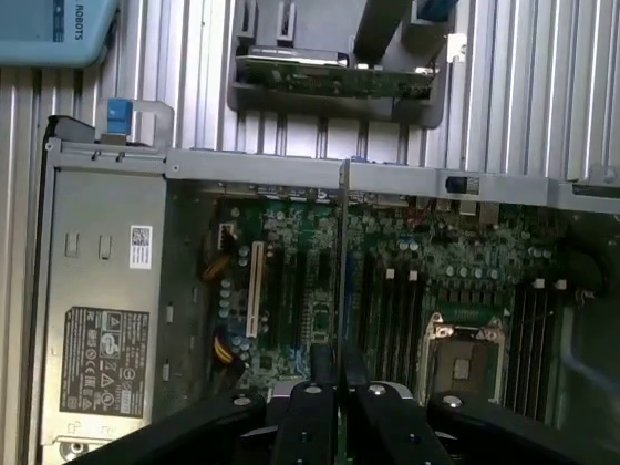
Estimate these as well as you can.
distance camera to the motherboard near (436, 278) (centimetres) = 41
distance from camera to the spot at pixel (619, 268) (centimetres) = 35
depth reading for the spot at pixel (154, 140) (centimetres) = 28
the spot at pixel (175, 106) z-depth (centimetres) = 42
